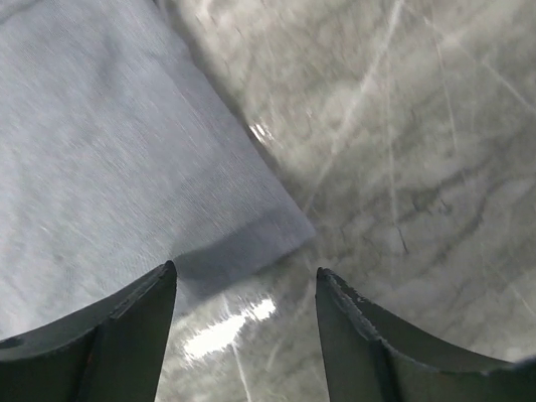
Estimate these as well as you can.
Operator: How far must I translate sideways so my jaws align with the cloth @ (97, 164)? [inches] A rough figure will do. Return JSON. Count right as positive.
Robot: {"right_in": -2}
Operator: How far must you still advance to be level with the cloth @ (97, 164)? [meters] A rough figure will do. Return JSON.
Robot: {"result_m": 0.03}
